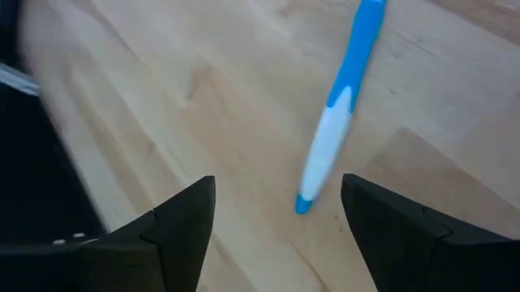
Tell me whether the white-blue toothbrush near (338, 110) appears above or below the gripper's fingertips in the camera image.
above
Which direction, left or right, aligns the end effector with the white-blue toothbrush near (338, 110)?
right
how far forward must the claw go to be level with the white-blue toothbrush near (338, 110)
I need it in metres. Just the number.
0.026
